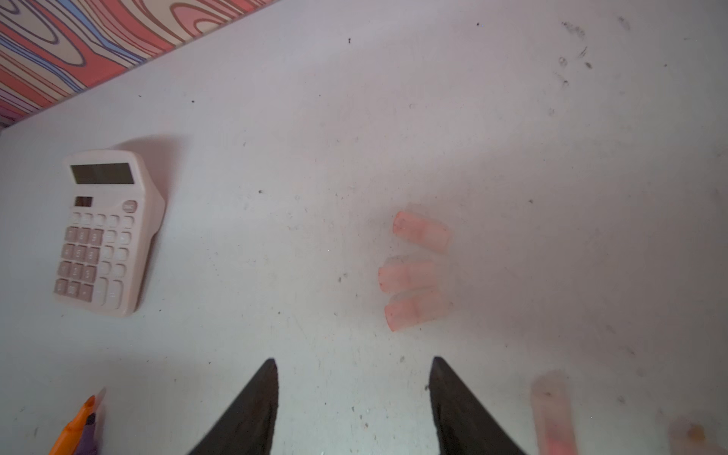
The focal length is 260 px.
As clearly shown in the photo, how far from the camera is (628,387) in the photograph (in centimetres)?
12.4

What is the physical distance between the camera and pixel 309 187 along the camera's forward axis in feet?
0.700

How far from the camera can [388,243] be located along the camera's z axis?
180 millimetres

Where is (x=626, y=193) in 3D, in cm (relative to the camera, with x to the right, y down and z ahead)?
(15.8, -1.8, 14.4)

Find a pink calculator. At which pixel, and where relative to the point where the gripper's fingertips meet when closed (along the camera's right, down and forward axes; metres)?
[106, 232], offset (-0.233, -0.045, 0.151)

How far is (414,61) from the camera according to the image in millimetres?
212

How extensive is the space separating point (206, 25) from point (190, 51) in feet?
0.183

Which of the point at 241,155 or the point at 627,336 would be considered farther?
the point at 241,155

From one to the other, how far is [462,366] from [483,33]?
227 millimetres

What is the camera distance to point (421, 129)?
194 millimetres

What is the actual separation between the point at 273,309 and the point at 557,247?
0.631ft

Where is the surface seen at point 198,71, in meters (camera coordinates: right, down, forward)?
(-0.181, -0.175, 0.306)

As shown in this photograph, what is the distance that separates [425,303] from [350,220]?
0.252ft

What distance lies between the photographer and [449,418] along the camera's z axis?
2.96 inches

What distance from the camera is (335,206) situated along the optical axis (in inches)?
7.92

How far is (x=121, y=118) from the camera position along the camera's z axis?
0.335m

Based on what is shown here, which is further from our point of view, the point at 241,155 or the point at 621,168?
the point at 241,155

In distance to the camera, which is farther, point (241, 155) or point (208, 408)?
point (241, 155)
